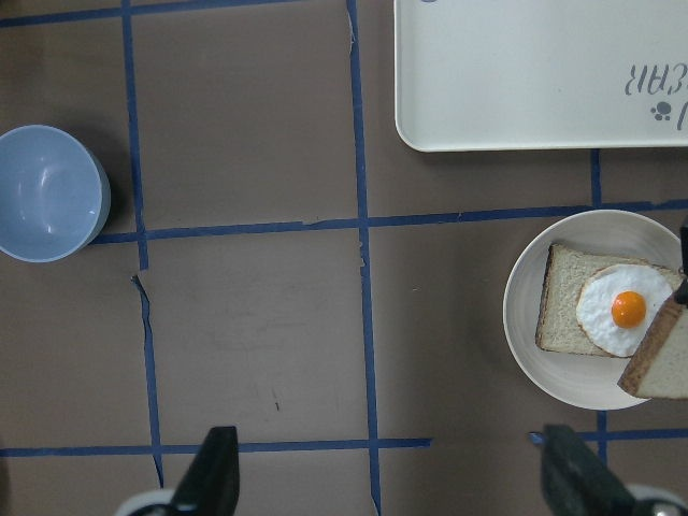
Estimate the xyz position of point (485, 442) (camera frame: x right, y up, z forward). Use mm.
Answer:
(146, -198, 531)

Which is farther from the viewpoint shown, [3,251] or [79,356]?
[79,356]

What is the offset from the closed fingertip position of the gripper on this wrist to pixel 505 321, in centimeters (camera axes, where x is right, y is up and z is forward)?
(14.3, -0.6, 33.1)

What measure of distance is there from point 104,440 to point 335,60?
48.7 centimetres

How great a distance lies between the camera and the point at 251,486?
549mm

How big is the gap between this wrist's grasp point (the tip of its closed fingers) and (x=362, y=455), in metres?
0.410

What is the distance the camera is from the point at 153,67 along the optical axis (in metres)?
0.530

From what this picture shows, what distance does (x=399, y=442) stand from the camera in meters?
0.537

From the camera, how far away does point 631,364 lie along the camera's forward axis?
41.0 centimetres

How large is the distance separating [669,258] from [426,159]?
10.28 inches

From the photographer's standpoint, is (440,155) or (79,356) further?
(79,356)

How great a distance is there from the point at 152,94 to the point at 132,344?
0.273m

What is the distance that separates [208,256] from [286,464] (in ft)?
0.800

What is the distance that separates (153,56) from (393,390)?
0.441 meters

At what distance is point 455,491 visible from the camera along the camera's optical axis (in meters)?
0.536

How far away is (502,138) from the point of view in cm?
51.1

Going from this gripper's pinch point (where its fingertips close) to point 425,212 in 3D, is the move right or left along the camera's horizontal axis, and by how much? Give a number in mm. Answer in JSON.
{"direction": "right", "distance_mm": 68}

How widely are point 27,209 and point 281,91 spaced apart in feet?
0.986

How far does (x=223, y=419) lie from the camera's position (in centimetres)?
54.7

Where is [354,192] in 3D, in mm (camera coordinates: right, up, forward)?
(6, 68, 525)

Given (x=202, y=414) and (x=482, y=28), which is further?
(x=202, y=414)

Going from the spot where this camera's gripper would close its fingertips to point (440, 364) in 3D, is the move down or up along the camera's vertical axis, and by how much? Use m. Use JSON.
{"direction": "down", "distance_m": 0.056}

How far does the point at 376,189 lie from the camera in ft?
1.717

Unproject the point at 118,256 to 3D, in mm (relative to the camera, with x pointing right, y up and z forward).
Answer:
(-251, 1, 544)

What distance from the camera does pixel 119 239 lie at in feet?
1.780
